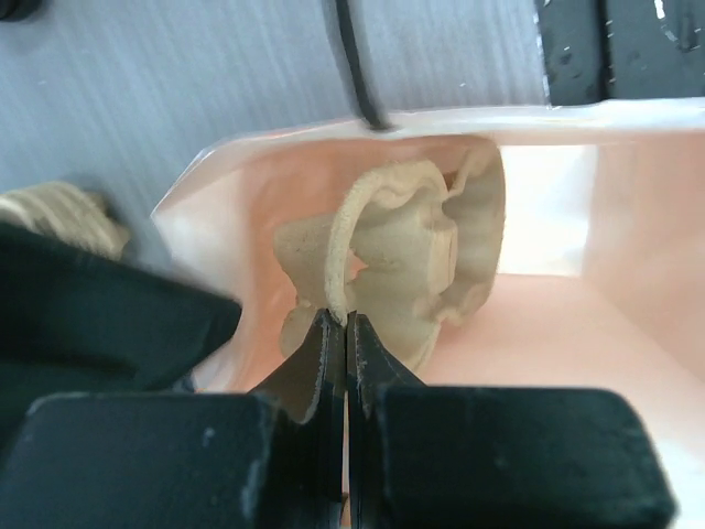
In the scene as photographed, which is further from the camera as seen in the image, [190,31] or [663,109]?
[190,31]

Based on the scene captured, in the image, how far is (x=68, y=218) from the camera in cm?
38.3

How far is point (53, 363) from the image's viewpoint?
8.4cm

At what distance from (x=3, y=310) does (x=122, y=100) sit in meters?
0.397

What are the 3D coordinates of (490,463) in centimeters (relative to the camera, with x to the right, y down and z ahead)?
(1.0, 1.4, 3.1)

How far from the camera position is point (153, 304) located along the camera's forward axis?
0.337 feet

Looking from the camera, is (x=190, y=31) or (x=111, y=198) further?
(x=111, y=198)

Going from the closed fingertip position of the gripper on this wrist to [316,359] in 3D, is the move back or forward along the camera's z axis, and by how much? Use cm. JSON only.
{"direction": "back", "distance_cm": 5.2}

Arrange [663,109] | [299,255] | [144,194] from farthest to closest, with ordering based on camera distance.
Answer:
[144,194]
[663,109]
[299,255]

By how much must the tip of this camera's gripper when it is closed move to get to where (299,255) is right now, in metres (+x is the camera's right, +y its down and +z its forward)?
(-0.016, -0.023, 0.008)

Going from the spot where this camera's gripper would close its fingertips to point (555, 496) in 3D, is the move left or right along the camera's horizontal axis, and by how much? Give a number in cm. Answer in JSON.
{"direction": "right", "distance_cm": 1.7}

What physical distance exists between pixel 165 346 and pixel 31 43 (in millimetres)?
449

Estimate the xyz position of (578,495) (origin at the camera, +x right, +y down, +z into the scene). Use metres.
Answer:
(0.015, 0.016, 0.029)

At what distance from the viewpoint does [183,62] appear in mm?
373

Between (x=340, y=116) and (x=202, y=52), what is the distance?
132 mm

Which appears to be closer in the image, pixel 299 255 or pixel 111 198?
pixel 299 255

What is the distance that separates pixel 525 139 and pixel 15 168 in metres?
0.517

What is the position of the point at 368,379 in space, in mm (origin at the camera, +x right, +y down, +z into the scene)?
(3, 22, 86)

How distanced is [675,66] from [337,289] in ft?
1.017

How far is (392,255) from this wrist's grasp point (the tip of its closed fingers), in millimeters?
43

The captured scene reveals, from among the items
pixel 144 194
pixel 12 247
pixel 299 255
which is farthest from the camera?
pixel 144 194

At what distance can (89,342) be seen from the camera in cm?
9.0

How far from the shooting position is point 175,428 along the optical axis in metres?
0.032

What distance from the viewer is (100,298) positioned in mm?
90

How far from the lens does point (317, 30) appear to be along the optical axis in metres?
0.338

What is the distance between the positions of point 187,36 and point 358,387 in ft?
1.257

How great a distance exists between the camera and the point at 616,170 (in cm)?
33.0
